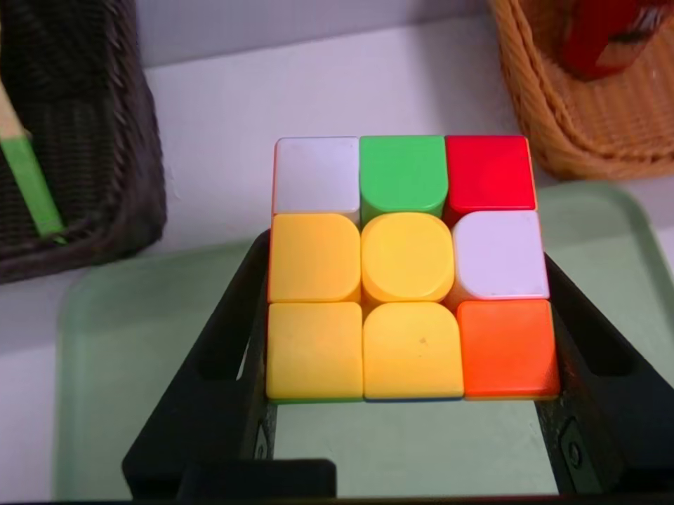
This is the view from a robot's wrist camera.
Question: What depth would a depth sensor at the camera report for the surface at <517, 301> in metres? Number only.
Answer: 0.095

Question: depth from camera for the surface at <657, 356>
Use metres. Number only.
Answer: 0.267

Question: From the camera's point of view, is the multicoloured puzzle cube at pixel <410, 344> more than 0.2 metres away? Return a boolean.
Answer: False

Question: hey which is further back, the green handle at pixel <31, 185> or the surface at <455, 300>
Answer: green handle at pixel <31, 185>

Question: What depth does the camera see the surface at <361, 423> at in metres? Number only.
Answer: 0.267

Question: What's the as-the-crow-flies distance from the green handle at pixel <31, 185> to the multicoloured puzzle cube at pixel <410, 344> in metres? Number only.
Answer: 0.268

